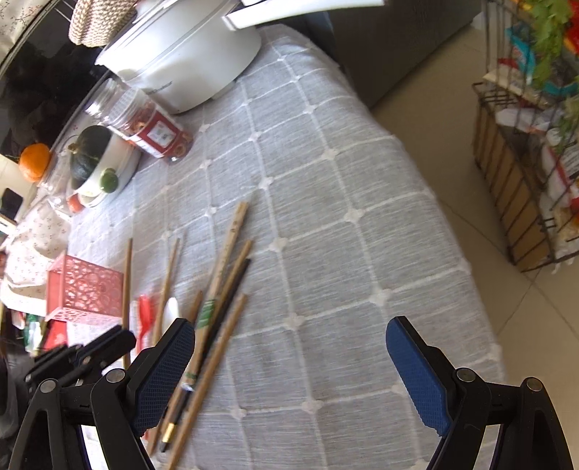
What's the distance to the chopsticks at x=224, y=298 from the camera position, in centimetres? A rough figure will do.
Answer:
24 centimetres
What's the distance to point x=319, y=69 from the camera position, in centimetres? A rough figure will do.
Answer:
29 centimetres
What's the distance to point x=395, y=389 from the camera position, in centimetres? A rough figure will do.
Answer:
16 centimetres
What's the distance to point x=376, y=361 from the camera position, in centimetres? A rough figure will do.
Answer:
17 centimetres
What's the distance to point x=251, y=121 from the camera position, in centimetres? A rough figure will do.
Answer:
30 centimetres
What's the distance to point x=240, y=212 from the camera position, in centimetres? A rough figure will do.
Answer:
26 centimetres
